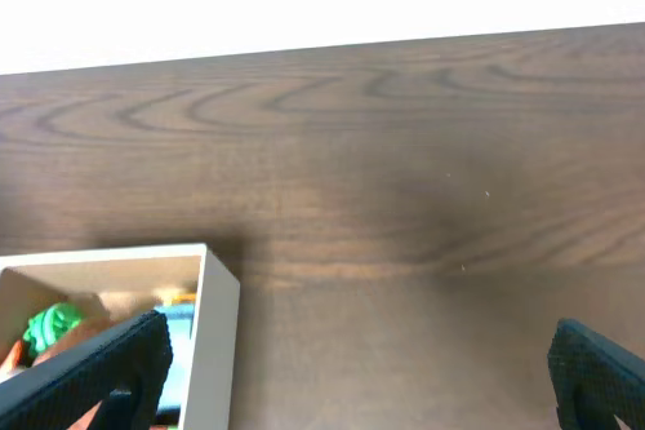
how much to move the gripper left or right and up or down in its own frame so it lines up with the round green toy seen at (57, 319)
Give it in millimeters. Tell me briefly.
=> Shift 256 millimeters left and 174 millimeters down.
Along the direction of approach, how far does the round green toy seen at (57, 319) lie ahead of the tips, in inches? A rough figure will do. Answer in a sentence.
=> Along the gripper's pointing direction, the round green toy seen at (57, 319) lies ahead of the fingertips by 8 inches.
